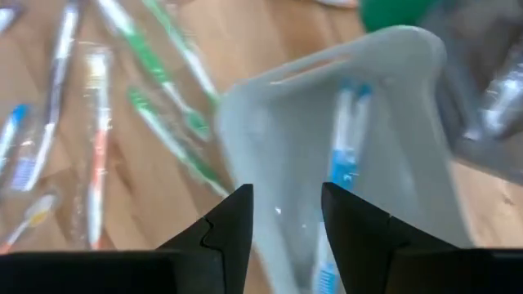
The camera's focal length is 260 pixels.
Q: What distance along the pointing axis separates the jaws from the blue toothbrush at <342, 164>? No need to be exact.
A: Along the tool axis, the blue toothbrush at <342, 164> sits beyond the tool tip by 10 cm.
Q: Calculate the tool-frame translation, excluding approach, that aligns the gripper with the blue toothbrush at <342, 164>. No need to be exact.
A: To line the gripper up with the blue toothbrush at <342, 164> in its own frame, it should move 5 cm to the right and 3 cm down.
